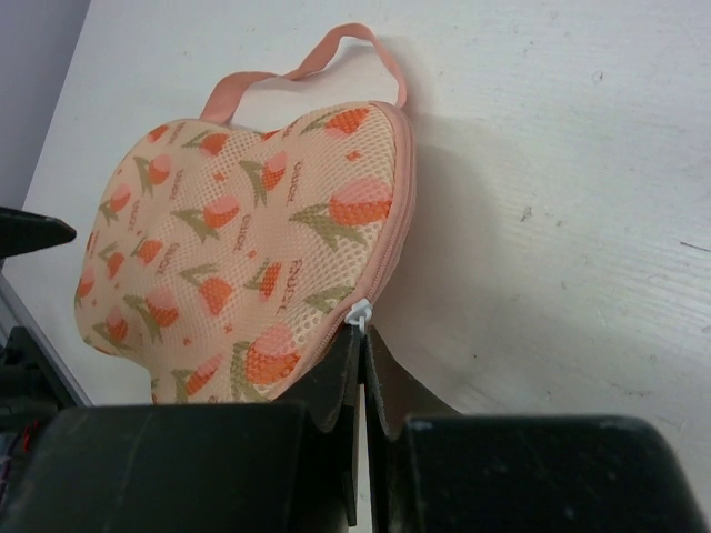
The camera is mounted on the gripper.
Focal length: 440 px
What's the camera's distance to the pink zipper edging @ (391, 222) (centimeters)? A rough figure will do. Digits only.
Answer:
15
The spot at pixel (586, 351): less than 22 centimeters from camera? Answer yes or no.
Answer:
yes
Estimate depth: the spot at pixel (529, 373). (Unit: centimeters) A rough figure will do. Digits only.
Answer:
18
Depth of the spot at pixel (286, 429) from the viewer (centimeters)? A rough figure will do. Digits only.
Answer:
4
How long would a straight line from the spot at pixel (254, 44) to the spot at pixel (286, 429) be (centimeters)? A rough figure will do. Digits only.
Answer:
36
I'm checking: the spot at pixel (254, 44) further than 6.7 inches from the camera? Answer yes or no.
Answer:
yes
